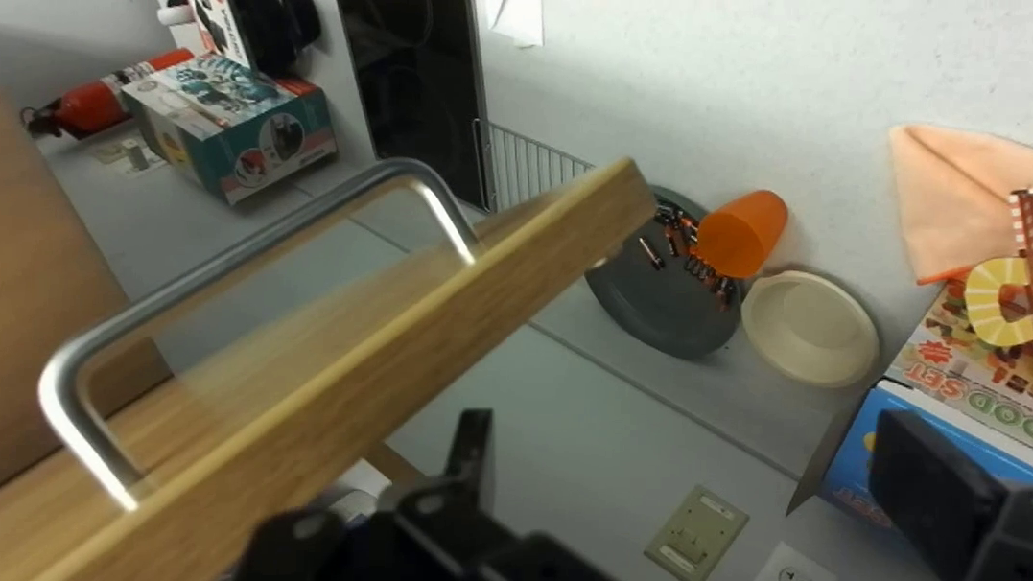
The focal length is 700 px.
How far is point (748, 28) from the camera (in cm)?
67.7
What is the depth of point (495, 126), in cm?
101.0
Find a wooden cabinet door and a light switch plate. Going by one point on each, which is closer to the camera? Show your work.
Wooden cabinet door: at (338, 413), depth ≈ 15.1 cm
Light switch plate: at (697, 536), depth ≈ 81.5 cm
Depths: 15.1 < 81.5
Answer: wooden cabinet door
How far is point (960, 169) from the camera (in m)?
0.61
